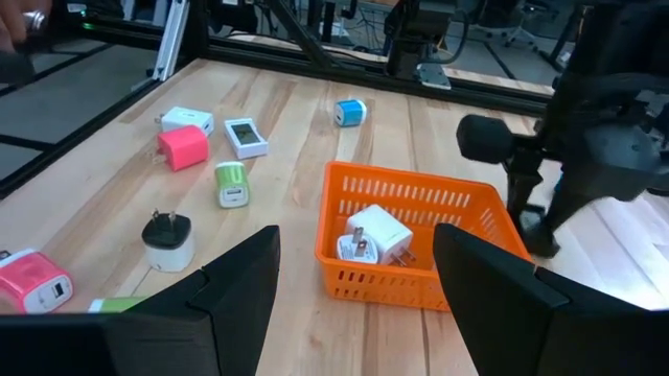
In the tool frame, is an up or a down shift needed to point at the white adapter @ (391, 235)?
down
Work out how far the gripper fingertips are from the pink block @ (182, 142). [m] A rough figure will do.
0.29 metres
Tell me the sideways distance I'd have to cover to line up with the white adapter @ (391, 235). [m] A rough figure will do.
right 0.04 metres
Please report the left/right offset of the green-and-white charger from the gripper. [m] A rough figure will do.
left 0.11 metres
